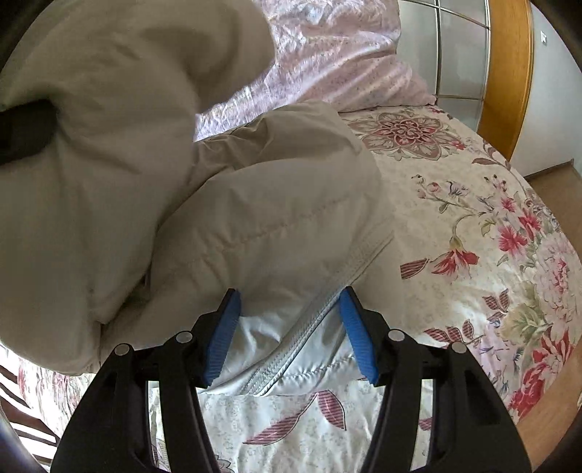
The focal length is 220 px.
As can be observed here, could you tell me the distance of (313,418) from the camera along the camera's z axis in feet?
0.381

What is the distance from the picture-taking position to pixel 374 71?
0.296 meters

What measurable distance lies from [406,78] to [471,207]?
286 millimetres

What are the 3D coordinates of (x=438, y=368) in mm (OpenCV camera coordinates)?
(54, 48, 60)

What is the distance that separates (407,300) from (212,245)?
144 millimetres

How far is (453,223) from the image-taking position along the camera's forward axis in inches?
7.19

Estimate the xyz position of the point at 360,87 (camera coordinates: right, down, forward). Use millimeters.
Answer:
(117, -253, 308)

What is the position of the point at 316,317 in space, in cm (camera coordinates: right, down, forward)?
(1.4, 4.3, 11.6)

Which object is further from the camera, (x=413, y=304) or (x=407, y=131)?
(x=407, y=131)

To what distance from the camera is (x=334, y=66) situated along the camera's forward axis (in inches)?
11.40

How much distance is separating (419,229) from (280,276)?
0.478 ft

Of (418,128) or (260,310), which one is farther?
(418,128)

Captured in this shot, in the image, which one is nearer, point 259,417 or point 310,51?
point 259,417

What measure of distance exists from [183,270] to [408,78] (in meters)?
0.459

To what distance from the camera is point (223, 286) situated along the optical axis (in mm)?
117

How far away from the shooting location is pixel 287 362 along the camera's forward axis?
0.115 m

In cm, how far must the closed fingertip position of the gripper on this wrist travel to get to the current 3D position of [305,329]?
2.1

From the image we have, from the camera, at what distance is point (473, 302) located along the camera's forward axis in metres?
0.135

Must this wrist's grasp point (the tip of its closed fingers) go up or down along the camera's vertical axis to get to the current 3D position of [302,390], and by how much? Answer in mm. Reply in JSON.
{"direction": "down", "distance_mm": 62}

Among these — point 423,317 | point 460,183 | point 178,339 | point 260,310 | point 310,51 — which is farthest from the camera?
point 310,51

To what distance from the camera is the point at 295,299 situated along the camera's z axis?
0.118 meters

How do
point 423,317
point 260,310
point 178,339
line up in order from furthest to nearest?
point 423,317, point 260,310, point 178,339

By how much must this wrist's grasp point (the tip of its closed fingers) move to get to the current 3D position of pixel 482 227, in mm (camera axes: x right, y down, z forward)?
(198, -46, 42)

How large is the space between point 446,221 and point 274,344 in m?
0.194

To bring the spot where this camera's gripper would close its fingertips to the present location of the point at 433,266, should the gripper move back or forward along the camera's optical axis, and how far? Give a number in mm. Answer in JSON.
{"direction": "forward", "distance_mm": 34}

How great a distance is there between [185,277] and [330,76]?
14.08 inches

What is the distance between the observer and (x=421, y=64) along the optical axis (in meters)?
0.621
